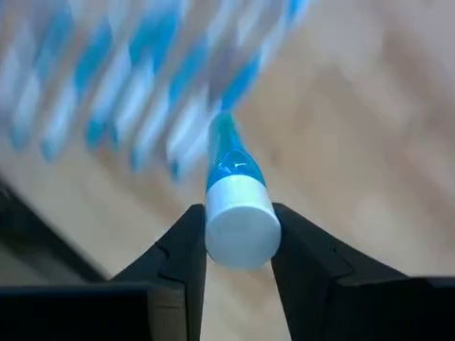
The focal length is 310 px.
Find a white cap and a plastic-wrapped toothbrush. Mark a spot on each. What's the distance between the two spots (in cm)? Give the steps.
White cap: at (244, 225), depth ≈ 8.5 cm
Plastic-wrapped toothbrush: at (100, 45), depth ≈ 24.6 cm
Gap in the image plane ≈ 15.1 cm
Depth gap = 24.6 − 8.5 = 16.1 cm
Straight-line distance = √(gap in the image plane² + depth gap²) = √(15.1² + 16.1²) = 22.1 cm
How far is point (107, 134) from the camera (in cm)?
25.6
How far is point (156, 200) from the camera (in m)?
0.272
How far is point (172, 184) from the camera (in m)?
0.269
